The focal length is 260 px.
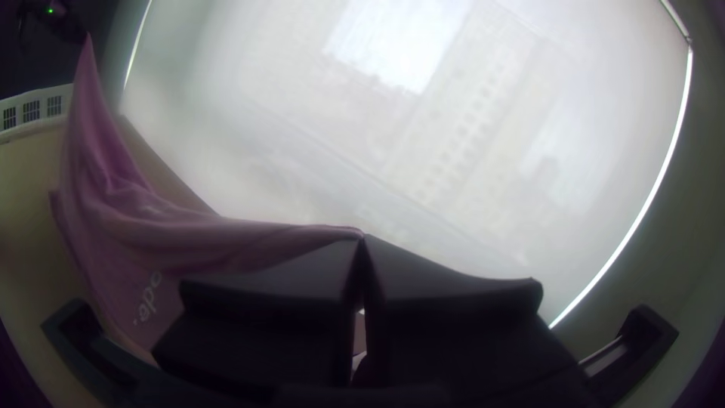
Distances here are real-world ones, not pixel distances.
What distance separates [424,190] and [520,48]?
0.380 meters

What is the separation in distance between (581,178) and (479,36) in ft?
1.304

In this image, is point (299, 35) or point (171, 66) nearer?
point (299, 35)

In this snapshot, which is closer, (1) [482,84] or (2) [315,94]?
(1) [482,84]

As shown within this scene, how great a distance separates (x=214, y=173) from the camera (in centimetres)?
68.5

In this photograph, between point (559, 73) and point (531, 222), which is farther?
point (531, 222)

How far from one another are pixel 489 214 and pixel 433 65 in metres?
0.347

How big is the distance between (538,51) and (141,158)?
3.237ft

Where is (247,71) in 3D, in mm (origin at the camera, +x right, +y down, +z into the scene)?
(-300, -263, 588)

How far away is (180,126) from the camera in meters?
0.690

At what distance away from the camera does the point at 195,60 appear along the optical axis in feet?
2.042

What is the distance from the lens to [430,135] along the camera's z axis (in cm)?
52.5

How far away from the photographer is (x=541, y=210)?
49.3 centimetres

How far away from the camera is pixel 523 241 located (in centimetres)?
51.9

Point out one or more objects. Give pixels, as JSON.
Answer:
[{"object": "t-shirt", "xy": [181, 233]}]

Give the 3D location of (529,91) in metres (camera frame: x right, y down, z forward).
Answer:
(0.349, -0.172, 0.443)

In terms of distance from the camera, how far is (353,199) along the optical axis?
602 millimetres

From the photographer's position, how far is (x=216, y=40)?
590 millimetres
